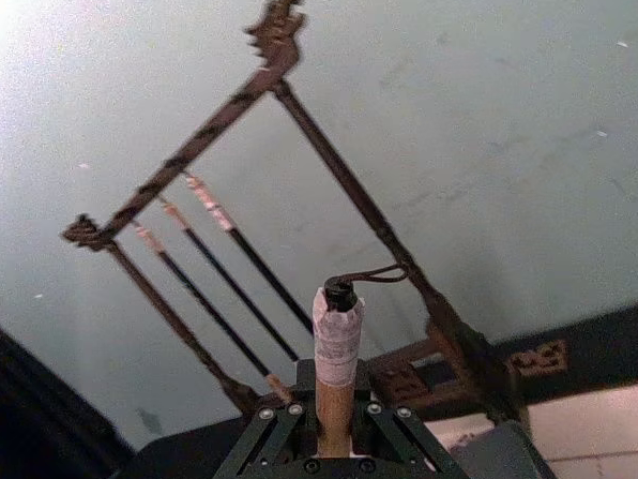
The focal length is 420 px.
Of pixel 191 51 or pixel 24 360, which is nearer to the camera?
pixel 191 51

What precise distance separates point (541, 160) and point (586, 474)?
234mm

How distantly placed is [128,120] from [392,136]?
0.31m

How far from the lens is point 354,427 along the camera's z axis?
5.54 inches

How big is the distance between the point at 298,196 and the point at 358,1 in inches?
7.69

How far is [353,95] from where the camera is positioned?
14.94 inches

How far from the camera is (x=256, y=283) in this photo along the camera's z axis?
54.6 cm

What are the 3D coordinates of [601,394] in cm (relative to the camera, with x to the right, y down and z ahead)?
(21.5, 11.9, 32.3)

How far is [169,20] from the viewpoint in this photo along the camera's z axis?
407 mm

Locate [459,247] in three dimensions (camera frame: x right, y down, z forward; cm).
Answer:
(13.8, 0.7, 41.6)

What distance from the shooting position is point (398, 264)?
1.029 feet

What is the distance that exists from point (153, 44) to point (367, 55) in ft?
0.74

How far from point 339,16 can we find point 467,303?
0.30 m

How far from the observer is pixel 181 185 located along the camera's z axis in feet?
1.67

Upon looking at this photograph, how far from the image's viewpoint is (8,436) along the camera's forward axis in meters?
0.85

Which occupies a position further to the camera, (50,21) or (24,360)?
(24,360)

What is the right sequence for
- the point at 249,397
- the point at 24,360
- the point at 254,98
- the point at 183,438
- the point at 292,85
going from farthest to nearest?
1. the point at 24,360
2. the point at 183,438
3. the point at 249,397
4. the point at 292,85
5. the point at 254,98

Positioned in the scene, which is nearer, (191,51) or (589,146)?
(589,146)

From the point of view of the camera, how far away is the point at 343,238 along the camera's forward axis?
1.517 feet

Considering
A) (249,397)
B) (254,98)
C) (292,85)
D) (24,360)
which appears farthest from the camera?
(24,360)

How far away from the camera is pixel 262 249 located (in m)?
0.51

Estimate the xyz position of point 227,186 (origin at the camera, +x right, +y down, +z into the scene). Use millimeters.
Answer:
(-106, -61, 484)

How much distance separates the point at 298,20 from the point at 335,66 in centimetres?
11.9
